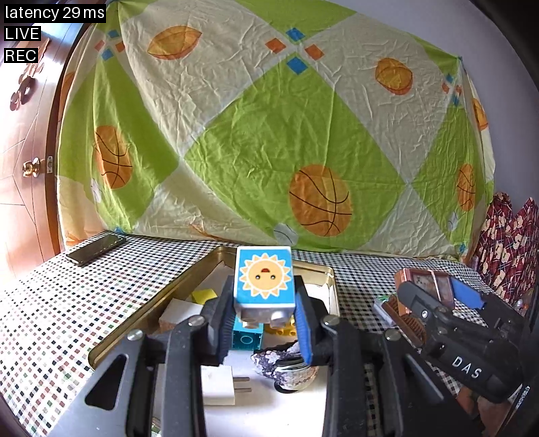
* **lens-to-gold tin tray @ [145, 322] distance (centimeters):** 17.3
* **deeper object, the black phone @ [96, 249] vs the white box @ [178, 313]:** black phone
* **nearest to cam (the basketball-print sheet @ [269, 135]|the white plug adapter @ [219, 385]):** white plug adapter
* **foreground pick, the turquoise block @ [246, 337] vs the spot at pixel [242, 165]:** turquoise block @ [246, 337]
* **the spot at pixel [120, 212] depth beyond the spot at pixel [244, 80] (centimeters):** 6.9
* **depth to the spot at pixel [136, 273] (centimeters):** 30.8
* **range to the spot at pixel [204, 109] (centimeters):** 36.3
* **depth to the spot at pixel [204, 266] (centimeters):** 30.4
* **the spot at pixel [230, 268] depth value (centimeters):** 35.1
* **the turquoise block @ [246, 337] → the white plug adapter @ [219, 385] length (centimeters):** 6.6
